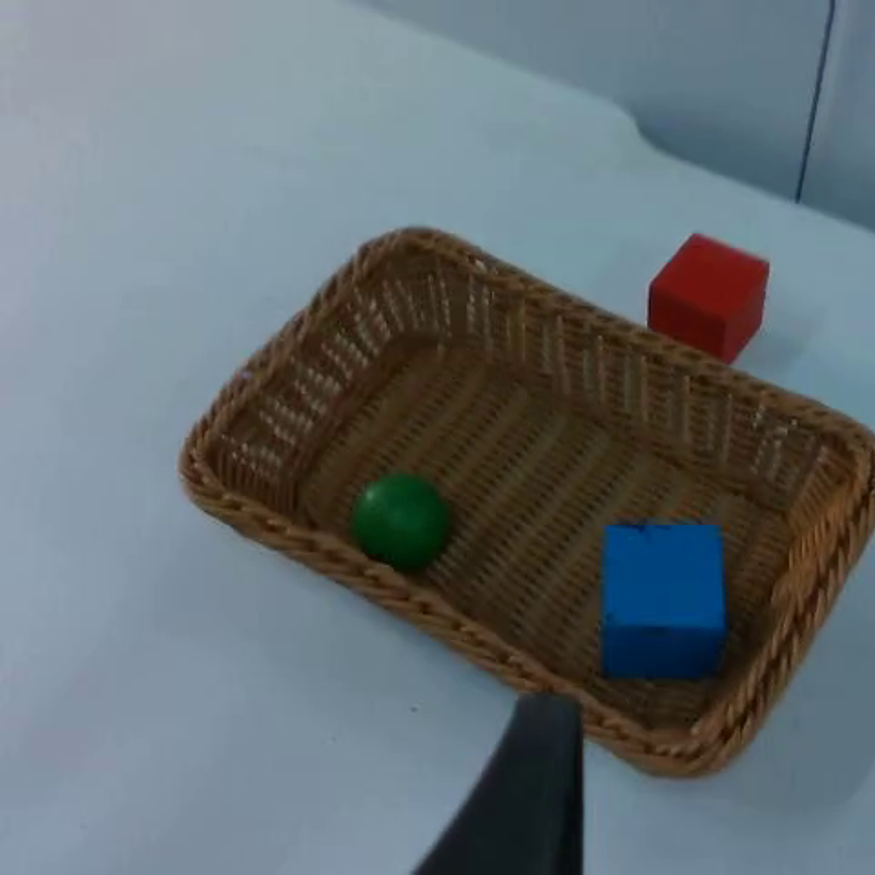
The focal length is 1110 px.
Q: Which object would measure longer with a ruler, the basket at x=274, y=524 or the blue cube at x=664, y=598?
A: the basket
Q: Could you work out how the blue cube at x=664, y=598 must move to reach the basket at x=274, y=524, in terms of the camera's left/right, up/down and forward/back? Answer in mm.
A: left by 169 mm, up by 29 mm, forward by 31 mm
